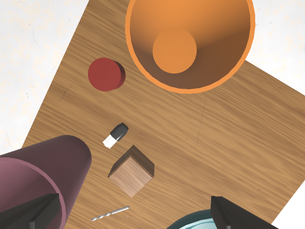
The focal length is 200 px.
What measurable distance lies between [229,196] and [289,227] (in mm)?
96

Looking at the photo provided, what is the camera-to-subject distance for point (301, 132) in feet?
0.818

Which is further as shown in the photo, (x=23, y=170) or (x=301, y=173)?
(x=301, y=173)

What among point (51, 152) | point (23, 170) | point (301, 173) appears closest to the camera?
point (51, 152)

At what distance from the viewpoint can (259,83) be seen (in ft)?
0.788

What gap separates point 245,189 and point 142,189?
13.5 centimetres

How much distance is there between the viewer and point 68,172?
7.11 inches

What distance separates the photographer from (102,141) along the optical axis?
257 mm

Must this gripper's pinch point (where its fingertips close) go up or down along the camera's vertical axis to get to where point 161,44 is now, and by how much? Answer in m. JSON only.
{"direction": "up", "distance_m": 0.129}

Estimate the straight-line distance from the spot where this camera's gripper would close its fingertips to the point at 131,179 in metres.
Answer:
0.115

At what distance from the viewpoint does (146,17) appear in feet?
0.526

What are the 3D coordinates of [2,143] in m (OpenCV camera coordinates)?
(-0.193, 0.038, 0.261)

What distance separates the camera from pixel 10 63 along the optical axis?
0.795 feet

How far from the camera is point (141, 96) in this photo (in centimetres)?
24.6

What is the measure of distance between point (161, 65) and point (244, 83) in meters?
0.101

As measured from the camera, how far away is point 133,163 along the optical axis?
22.2 centimetres

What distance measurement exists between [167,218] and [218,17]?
0.248 metres

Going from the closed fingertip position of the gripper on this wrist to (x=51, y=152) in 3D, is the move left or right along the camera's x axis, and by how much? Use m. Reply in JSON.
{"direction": "left", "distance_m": 0.082}

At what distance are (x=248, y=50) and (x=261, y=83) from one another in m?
0.132

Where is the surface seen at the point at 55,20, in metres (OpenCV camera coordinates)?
(-0.111, -0.108, 0.232)

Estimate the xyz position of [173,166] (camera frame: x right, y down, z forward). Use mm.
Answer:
(27, 67, 261)

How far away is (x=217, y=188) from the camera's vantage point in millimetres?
265

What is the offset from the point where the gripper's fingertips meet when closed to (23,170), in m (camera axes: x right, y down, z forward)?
(-0.132, 0.013, 0.110)

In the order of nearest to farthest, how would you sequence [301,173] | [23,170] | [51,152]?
1. [51,152]
2. [23,170]
3. [301,173]

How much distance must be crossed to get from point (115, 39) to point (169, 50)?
0.207 feet

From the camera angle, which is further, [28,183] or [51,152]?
[28,183]
